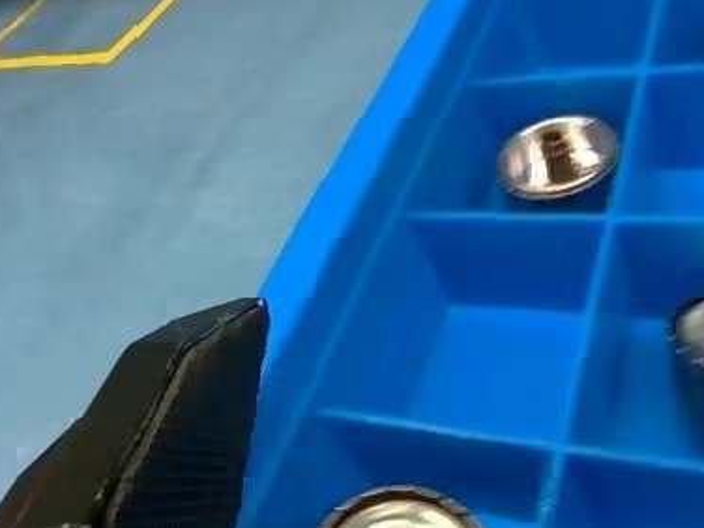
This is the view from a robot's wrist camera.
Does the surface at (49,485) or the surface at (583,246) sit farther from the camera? The surface at (583,246).
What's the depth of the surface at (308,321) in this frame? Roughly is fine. About 154 mm.
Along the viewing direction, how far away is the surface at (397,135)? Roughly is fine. About 183 mm.
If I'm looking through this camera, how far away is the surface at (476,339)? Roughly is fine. About 194 mm.
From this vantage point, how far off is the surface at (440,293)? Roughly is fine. About 200 mm.
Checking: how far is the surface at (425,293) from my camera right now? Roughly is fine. About 194 mm.
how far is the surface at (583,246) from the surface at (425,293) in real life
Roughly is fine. About 44 mm.
